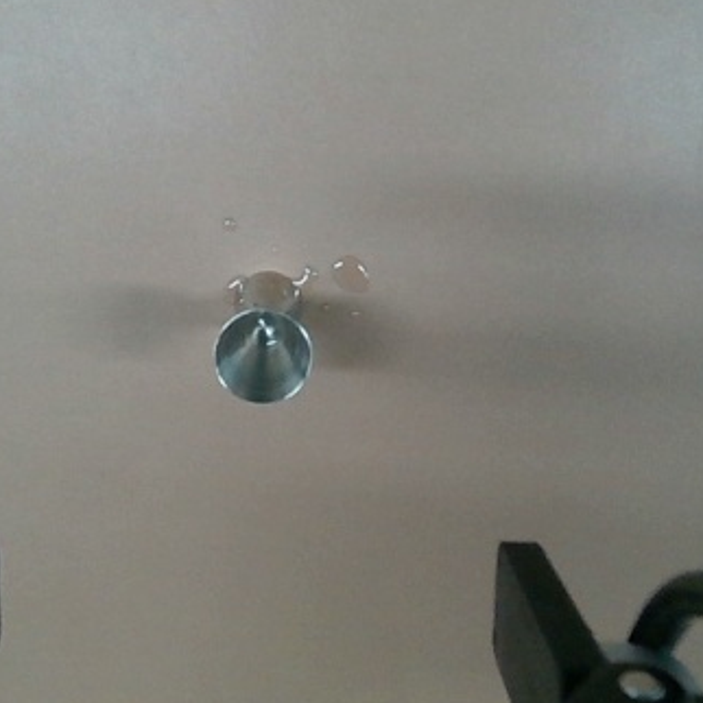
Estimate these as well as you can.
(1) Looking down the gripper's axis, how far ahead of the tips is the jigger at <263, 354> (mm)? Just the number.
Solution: 259
